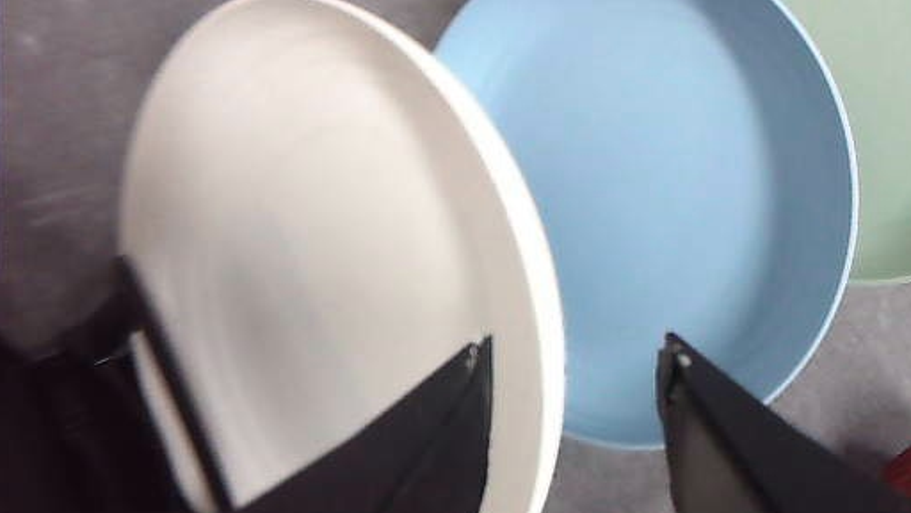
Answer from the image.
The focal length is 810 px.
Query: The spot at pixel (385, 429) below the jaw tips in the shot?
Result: Yes.
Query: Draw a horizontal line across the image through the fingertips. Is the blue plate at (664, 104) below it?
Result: No.
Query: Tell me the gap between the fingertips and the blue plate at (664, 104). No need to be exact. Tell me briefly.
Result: Measured from the fingertips, the blue plate at (664, 104) is 0.20 m away.
